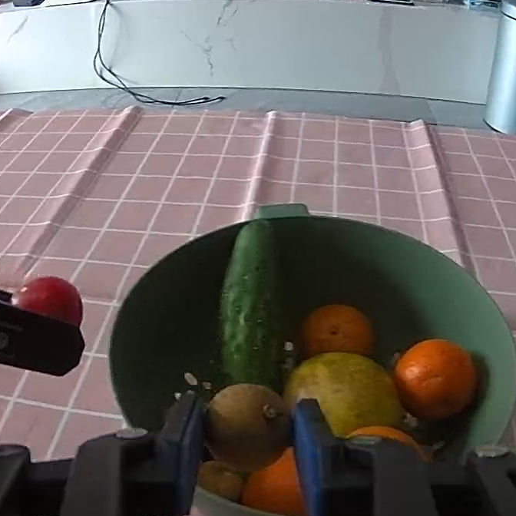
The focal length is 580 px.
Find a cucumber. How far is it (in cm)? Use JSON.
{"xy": [252, 314], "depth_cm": 29.2}
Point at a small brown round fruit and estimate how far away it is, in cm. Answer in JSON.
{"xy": [246, 425], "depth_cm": 13.2}
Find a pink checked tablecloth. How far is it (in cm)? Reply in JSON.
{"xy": [28, 189], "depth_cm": 52.9}
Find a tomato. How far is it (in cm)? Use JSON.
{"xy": [47, 298], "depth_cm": 18.4}
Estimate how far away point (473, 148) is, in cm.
58.5
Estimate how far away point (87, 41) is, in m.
1.717
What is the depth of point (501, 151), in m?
0.584
